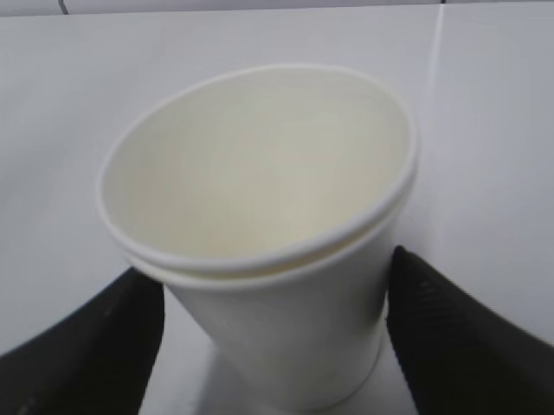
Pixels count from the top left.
- What distance separates the point at (15, 98) from the cup at pixel (269, 234)? (Unit: centimeters) Leave out the unit.
= 30.3
- please estimate depth for the cup at pixel (269, 234)
(Unit: centimeters) Leave out the unit.
= 14.4
- Is the point at (222, 231) more distant from the camera than 5.9 centimeters? Return a boolean.
= true
- Tell me whether the point at (103, 307) is closer to the camera than the point at (213, 367). Return a boolean.
= true
- How much farther than the point at (539, 193) is the point at (15, 98) from the camera? (Unit: centimeters) Leave out the unit.
= 15.5
- For the log: distance between the point at (539, 193) and the point at (213, 367)? (Unit: centimeters) Leave out the unit.
= 15.6
- camera to the point at (452, 245) distance pls
(Unit: centimeters) Leave out the unit.
= 17.6
- Does the point at (460, 47) lie beyond 38 centimeters of the camera? Return a boolean.
= false
